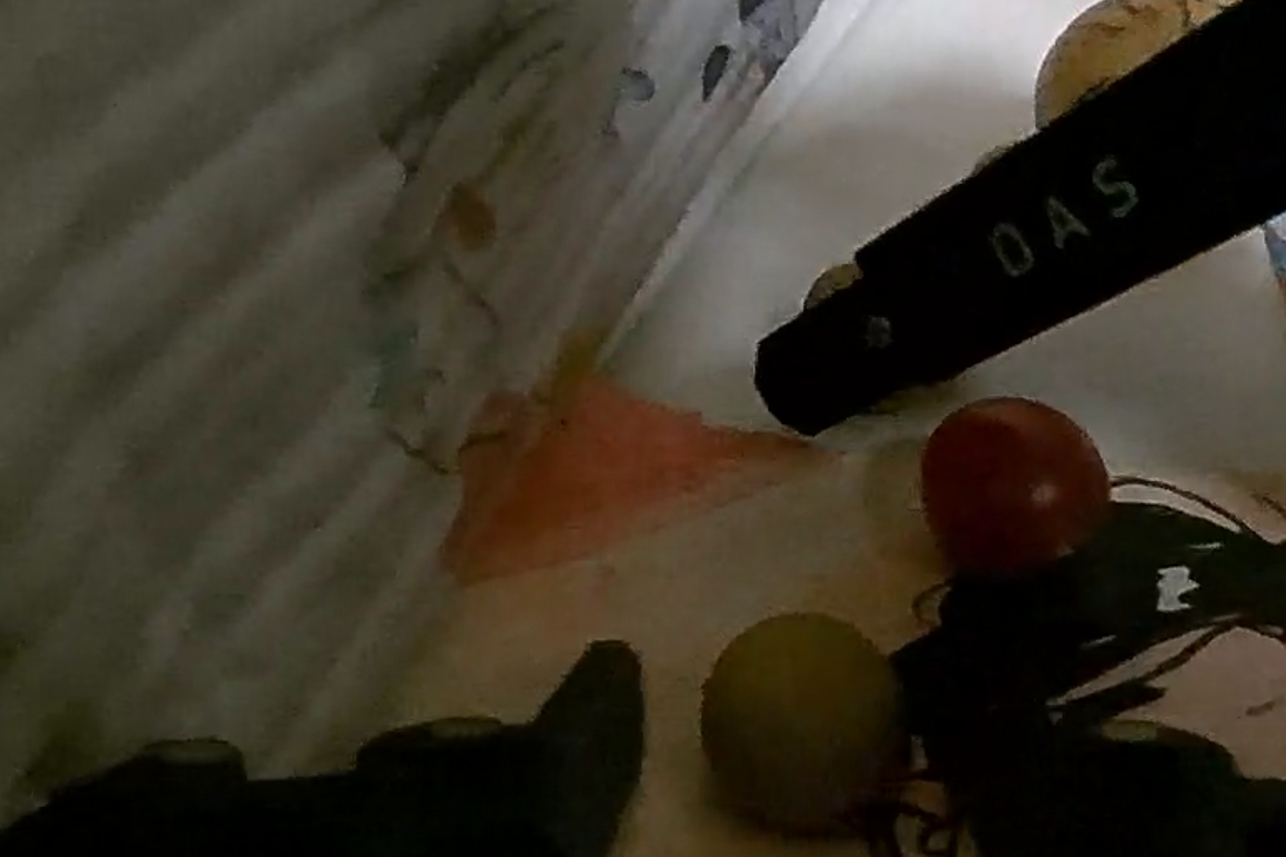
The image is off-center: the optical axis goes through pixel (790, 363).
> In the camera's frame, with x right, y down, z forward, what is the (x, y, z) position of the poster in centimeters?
(-2.3, 1.3, 20.3)
